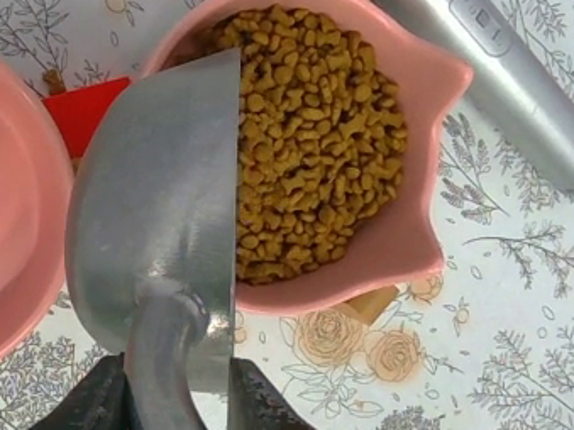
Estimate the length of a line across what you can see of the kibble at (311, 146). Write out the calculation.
Real size ≈ 10.2 cm
Opposite edges: (287, 9), (331, 260)
Size in the image = √((331 − 287)² + (260 − 9)²) = 255 px
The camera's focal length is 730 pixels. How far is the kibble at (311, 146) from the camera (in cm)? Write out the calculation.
Depth = focal length × real size ÷ size in the image = 730 × 10.2 ÷ 255 = 29.2 cm
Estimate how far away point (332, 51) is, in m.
0.281
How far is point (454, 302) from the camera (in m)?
0.377
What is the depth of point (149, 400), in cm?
12.1
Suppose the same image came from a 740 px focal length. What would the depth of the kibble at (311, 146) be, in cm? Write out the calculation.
Depth = focal length × real size ÷ size in the image = 740 × 10.2 ÷ 255 = 29.6 cm
